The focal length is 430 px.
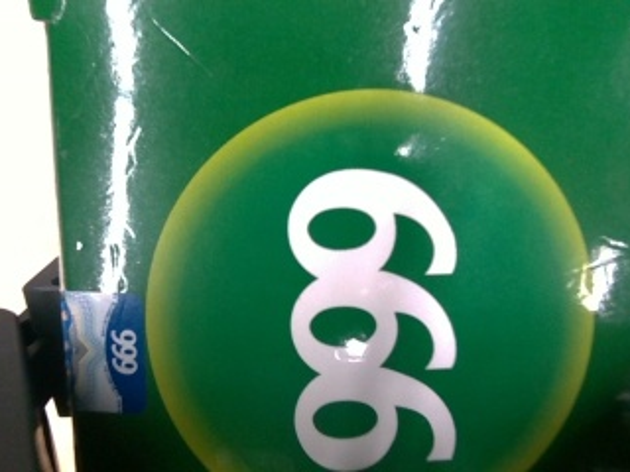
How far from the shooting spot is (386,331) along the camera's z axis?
6.7 cm

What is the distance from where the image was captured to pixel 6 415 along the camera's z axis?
0.164 feet

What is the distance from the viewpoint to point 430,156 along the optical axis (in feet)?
0.21

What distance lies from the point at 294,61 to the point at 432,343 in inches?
1.87

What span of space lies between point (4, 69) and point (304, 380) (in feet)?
0.77

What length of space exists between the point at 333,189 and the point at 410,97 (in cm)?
1.8

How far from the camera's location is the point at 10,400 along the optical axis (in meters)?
0.05

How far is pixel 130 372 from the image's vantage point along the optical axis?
6.8 centimetres

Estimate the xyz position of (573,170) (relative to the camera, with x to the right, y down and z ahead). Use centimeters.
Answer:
(3.9, -1.0, 6.4)

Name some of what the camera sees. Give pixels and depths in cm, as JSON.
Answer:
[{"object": "green box", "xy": [361, 197], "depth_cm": 6.5}]

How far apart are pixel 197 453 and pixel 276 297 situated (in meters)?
0.03

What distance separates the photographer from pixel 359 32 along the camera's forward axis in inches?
2.46

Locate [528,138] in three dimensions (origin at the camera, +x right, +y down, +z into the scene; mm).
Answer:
(32, -14, 64)

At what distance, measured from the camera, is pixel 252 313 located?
2.61 inches

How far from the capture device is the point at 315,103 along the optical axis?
63 mm
